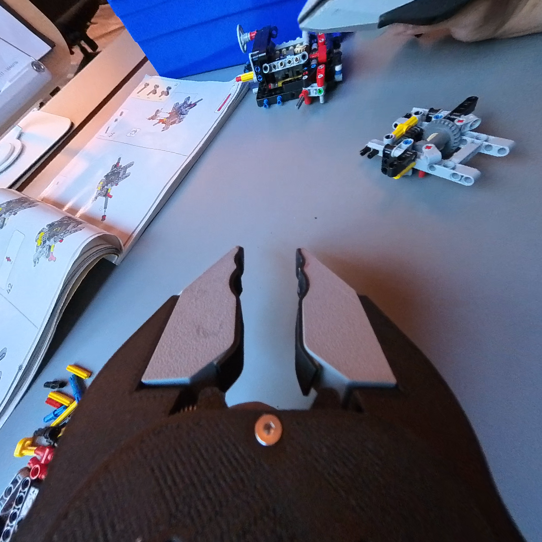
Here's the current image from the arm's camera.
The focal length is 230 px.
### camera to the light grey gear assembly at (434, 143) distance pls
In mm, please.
165

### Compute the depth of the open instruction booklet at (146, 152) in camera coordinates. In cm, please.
27.8

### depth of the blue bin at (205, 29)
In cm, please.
28.6

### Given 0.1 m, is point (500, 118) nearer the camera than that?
No.

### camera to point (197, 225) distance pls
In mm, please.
218

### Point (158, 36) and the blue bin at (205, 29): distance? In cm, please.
6.6

